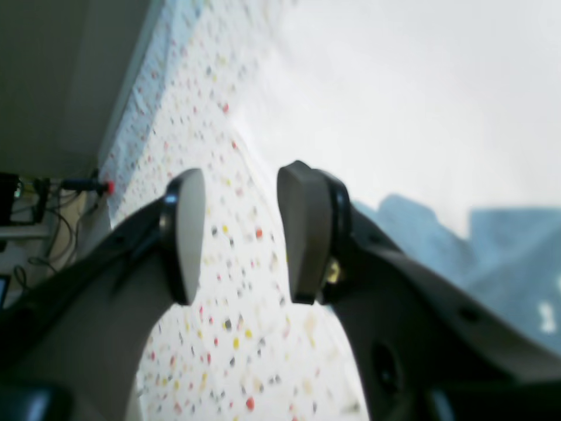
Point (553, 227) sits 17.5 centimetres from the camera.
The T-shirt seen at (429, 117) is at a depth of 22.4 centimetres.
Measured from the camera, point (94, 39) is 61.5 centimetres away.
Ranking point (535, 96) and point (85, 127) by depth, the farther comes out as point (85, 127).
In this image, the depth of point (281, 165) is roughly 32.5 centimetres.
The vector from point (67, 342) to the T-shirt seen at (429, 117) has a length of 23.6 centimetres.
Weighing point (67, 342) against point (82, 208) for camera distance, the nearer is point (67, 342).
